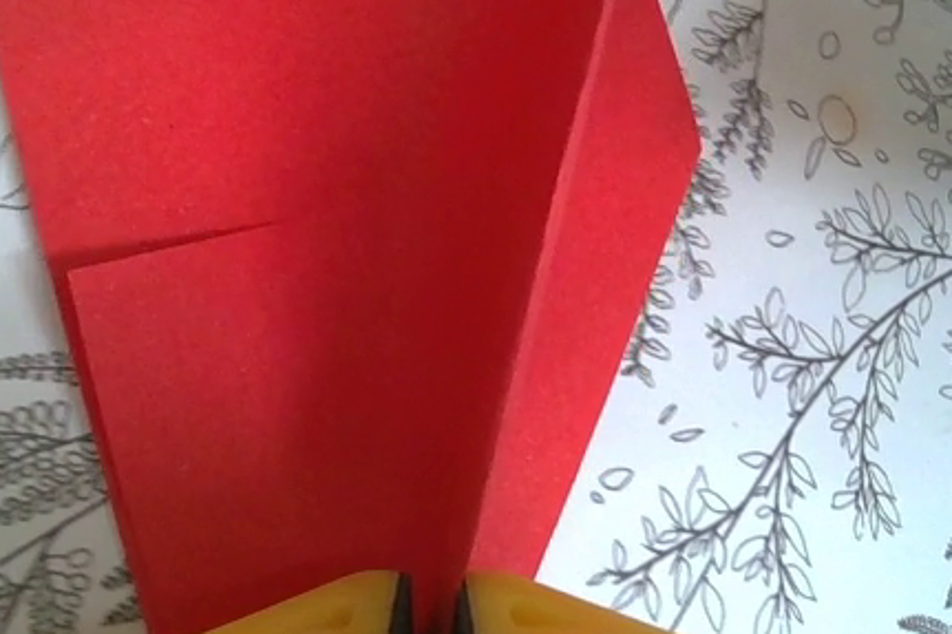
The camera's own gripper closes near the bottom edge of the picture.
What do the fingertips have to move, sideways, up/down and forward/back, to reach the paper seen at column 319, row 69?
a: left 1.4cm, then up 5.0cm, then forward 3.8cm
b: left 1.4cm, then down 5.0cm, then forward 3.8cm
a

